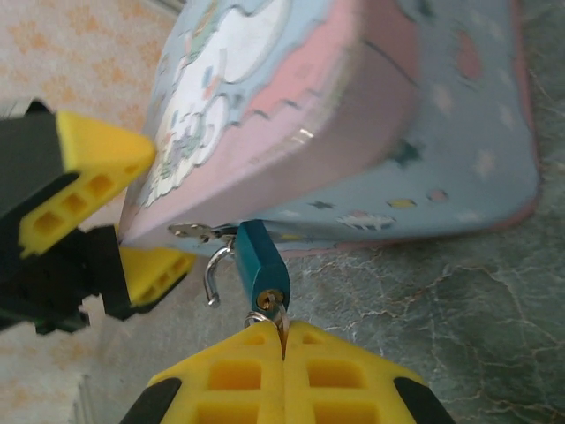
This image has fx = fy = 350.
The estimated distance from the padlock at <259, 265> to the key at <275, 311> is 1.3 centimeters.
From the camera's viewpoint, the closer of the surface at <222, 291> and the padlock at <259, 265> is the padlock at <259, 265>.
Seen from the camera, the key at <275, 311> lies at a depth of 9.3 centimeters.
